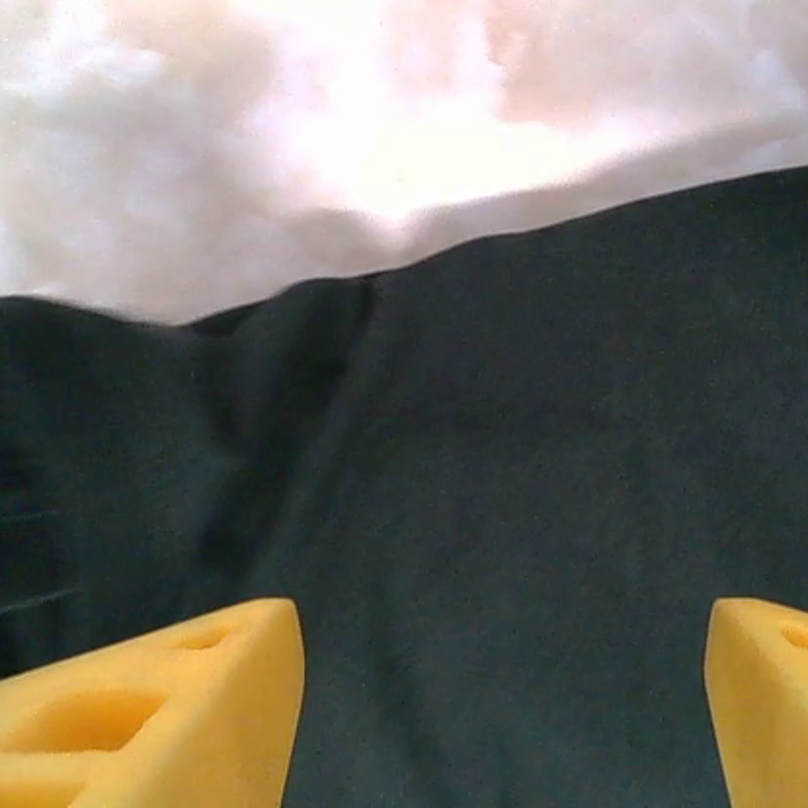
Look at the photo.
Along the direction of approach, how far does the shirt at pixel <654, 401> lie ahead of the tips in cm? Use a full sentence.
The remaining forward travel before the fingers are even with the shirt at pixel <654, 401> is 9.8 cm.

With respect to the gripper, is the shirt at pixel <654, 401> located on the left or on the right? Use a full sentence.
The shirt at pixel <654, 401> is positioned to the gripper's right.

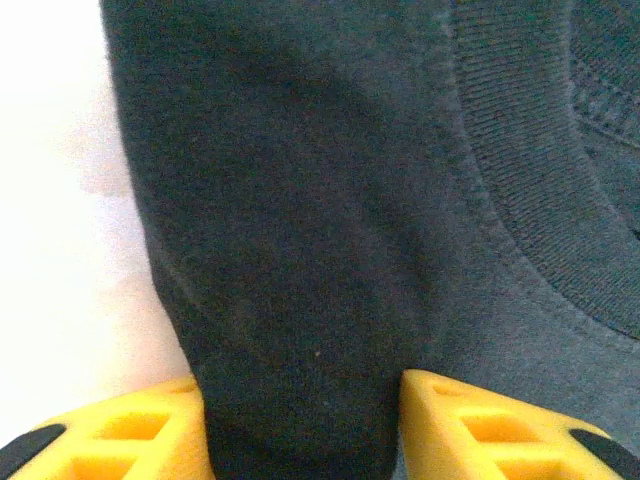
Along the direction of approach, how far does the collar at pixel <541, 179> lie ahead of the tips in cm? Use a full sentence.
The remaining forward travel before the fingers are even with the collar at pixel <541, 179> is 3.1 cm.

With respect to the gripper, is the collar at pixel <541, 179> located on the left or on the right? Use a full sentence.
The collar at pixel <541, 179> is positioned to the gripper's right.

